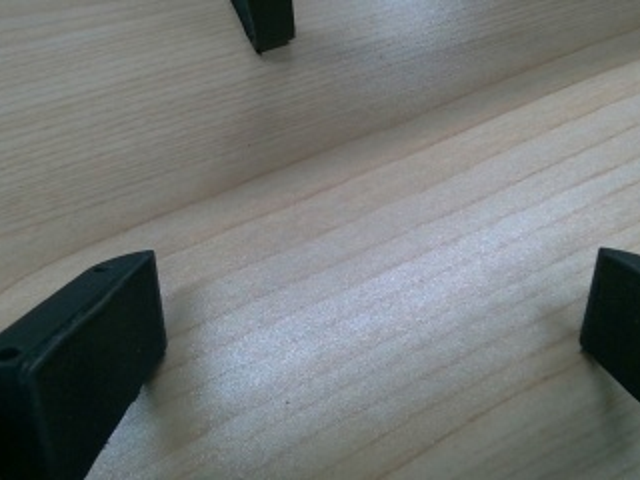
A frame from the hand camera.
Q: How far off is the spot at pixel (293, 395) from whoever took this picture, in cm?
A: 10.1 centimeters
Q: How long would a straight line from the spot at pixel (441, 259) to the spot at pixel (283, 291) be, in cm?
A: 4.2 centimeters
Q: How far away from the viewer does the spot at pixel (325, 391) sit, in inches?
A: 4.0 inches
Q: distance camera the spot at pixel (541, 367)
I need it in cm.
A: 10.0 centimeters
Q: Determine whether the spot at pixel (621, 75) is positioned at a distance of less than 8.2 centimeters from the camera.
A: No
